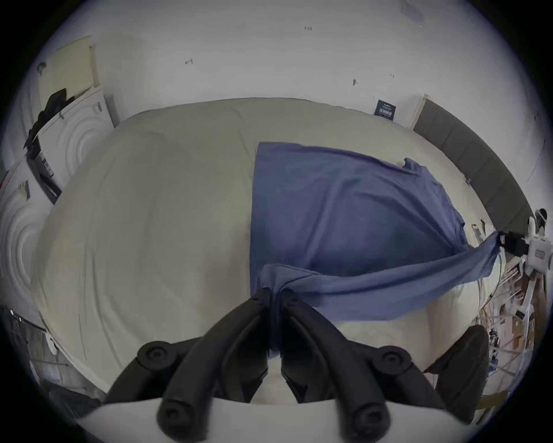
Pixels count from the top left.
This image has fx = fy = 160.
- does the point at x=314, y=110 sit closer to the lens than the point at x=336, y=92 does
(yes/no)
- yes
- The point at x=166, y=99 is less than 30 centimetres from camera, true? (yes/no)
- no
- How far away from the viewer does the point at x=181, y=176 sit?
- 29.5 centimetres
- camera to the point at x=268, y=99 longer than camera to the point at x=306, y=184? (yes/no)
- yes
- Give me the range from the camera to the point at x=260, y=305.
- 8.6 centimetres
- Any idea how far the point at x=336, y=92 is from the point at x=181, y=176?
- 100.9 centimetres
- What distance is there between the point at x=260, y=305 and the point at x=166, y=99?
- 119.5 centimetres
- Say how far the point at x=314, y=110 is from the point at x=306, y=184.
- 55.3 centimetres
